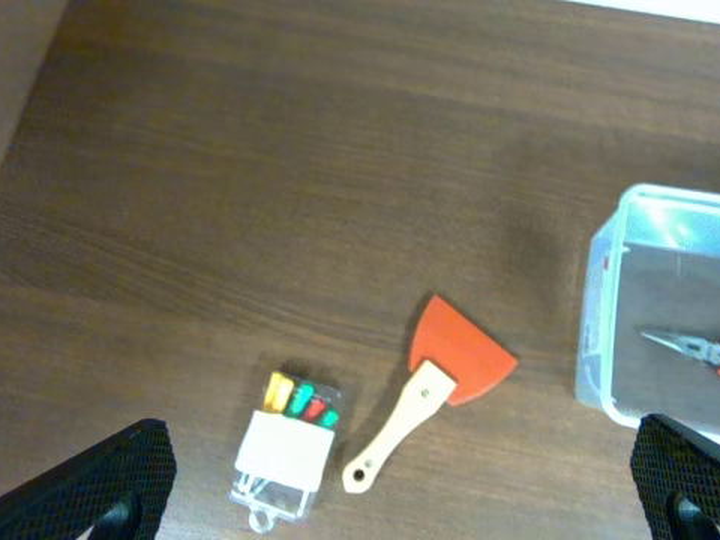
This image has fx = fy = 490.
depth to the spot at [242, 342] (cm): 46.8
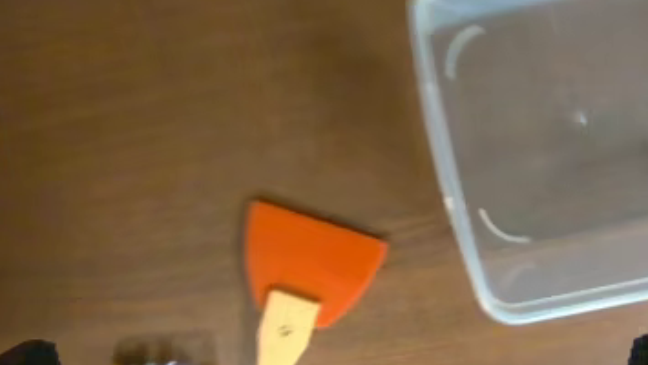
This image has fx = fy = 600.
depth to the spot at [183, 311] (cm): 43.0
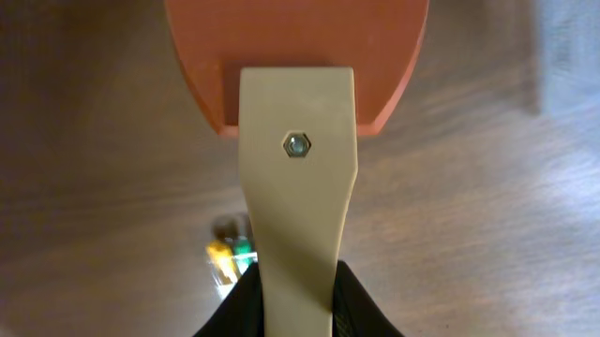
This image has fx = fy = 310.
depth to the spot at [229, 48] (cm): 8.0
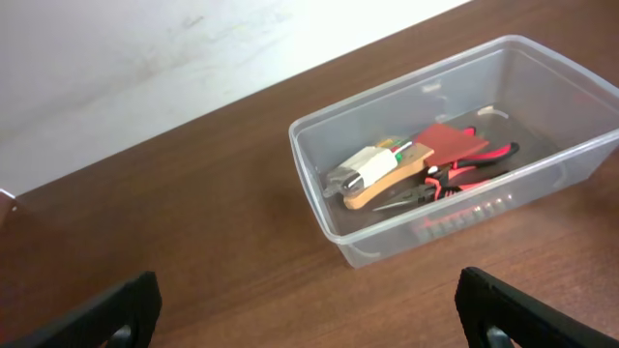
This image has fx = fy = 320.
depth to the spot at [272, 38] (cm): 58.9
